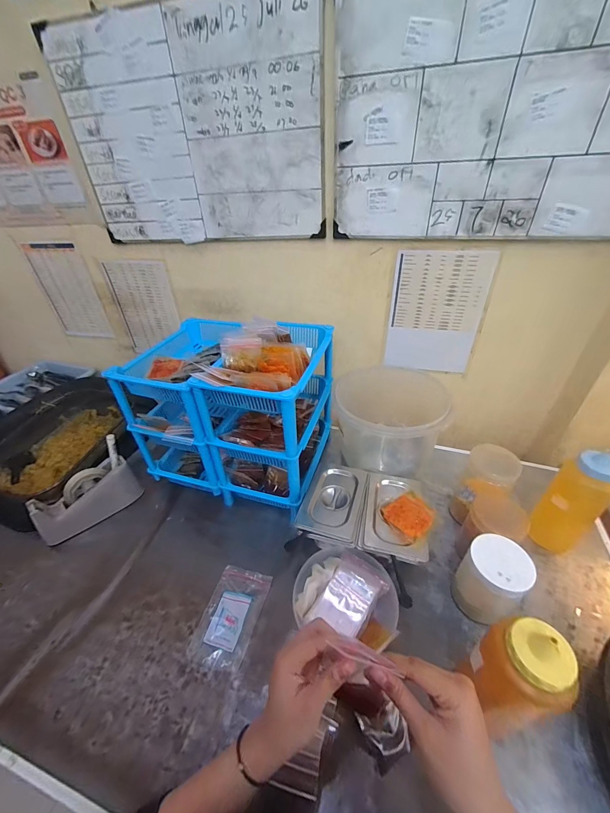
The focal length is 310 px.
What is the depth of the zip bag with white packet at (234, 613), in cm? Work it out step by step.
Endpoints: (247, 570), (208, 670)
True span ~ 18.7 cm
Apparent span = sqrt((247 - 208)**2 + (670 - 570)**2) = 107 px
Depth = focal length * true span / apparent span = 310 * 18.7 / 107 = 54.2 cm
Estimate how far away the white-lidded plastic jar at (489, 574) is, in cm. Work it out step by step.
Endpoints: (516, 543), (471, 620)
True span ~ 14.5 cm
Apparent span = sqrt((516 - 471)**2 + (620 - 543)**2) = 89 px
Depth = focal length * true span / apparent span = 310 * 14.5 / 89 = 50.5 cm
